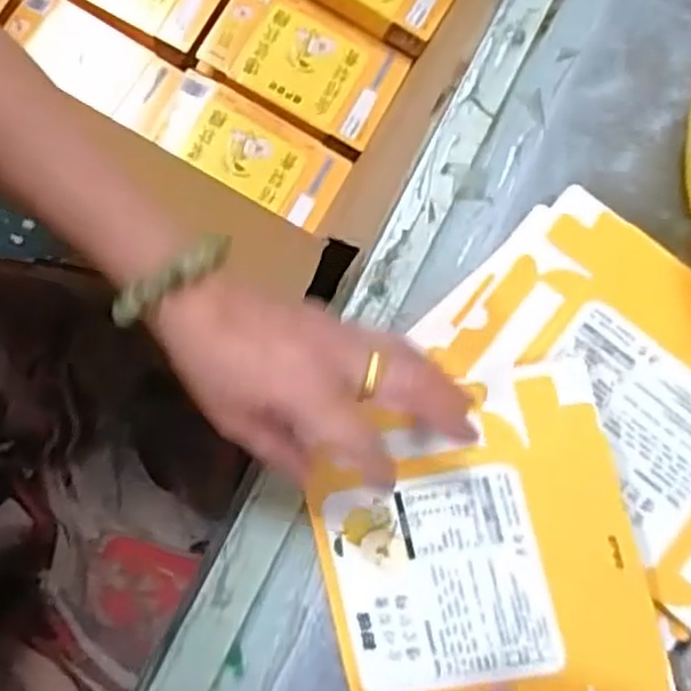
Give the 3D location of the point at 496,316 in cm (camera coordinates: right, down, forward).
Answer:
(7.1, -1.7, 40.3)

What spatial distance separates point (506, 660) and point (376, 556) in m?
0.070

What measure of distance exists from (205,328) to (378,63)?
45.9 cm

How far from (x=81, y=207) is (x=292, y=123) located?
396 millimetres

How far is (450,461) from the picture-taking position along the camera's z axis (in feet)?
1.286

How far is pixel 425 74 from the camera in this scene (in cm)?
69.4

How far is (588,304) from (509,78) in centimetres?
13.2

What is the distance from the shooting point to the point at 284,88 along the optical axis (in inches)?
26.18

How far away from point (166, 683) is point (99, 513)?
21.5cm

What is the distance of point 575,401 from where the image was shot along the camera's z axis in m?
0.388

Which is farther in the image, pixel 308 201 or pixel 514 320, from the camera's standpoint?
pixel 308 201

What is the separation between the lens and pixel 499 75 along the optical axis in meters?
0.438

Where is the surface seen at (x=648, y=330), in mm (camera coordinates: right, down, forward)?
(143, -11, 414)

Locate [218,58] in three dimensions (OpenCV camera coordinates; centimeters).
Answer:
(-11.1, -25.7, 65.5)

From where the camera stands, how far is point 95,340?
53.0 centimetres

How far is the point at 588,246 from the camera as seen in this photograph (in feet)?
1.350

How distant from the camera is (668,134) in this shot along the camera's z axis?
1.488 feet

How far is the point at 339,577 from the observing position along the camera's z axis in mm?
393

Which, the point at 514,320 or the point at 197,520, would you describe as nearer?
the point at 514,320

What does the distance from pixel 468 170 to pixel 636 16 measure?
13.9 centimetres
